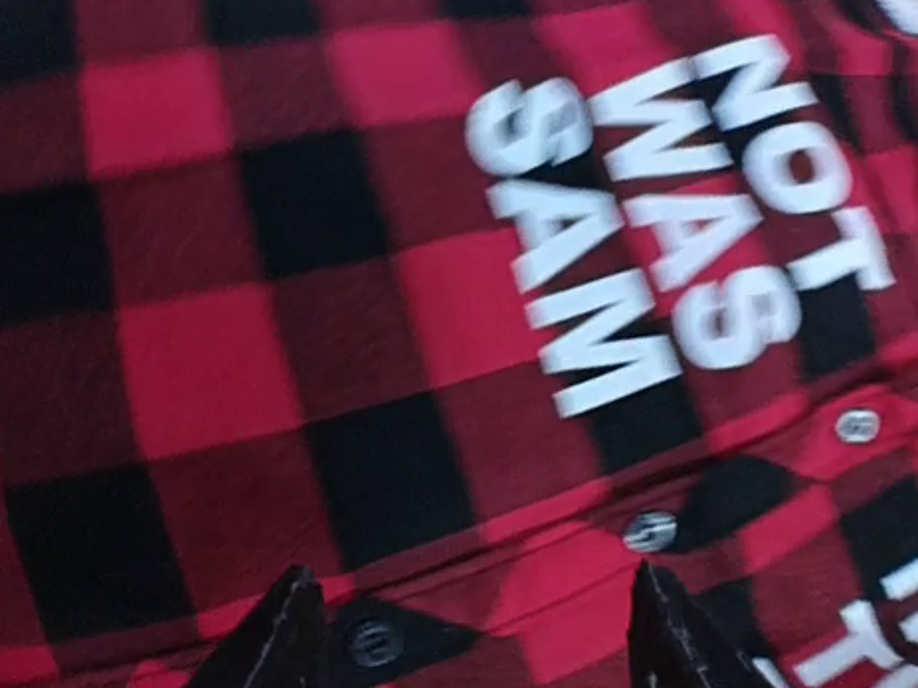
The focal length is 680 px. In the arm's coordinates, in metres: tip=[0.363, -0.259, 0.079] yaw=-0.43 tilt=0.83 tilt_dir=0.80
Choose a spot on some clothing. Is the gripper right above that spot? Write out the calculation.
Clothing: at (463, 236)
Going straight down, the gripper lands at: (383, 547)
Error right in the picture ~ 0.020 m
Error up in the picture ~ 0.084 m
Picture right, in the arm's axes = (cos(yaw), sin(yaw)) = (cos(-0.43), sin(-0.43)) = (0.909, -0.417)
Picture up, in the arm's axes = (-sin(yaw), cos(yaw)) = (0.417, 0.909)
Move = error right * picture right + error up * picture up = 0.020 * (0.909, -0.417) + 0.084 * (0.417, 0.909) = (0.053, 0.068) m
Goal = tip + move = (0.363, -0.259) + (0.053, 0.068) = (0.416, -0.191) m
Length of the move = sqrt(0.053**2 + 0.068**2) = 0.086 m
Lined up (within 0.02 m)? 0.086 >= 0.02, so no
